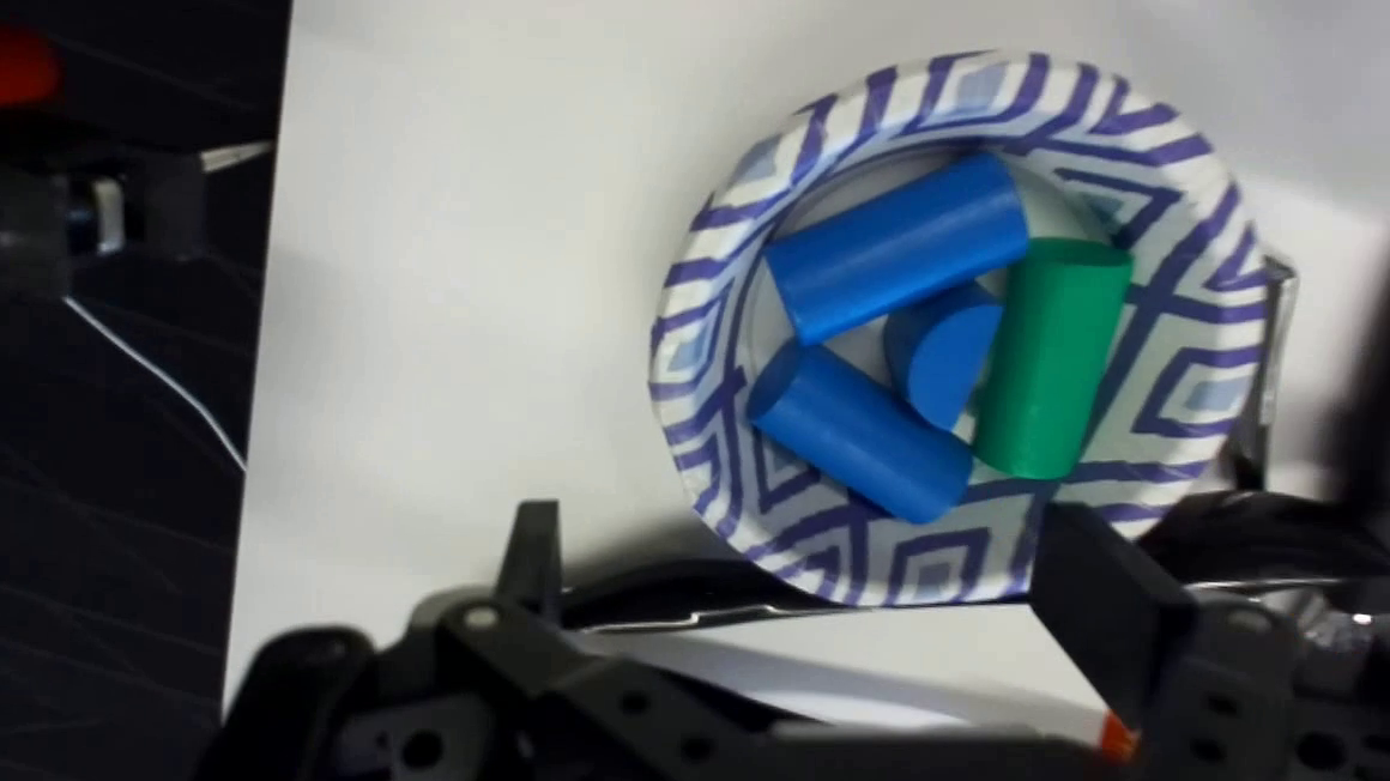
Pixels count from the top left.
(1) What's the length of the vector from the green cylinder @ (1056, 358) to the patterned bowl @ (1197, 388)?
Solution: Approximately 36 millimetres
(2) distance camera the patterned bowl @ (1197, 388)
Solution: Approximately 229 millimetres
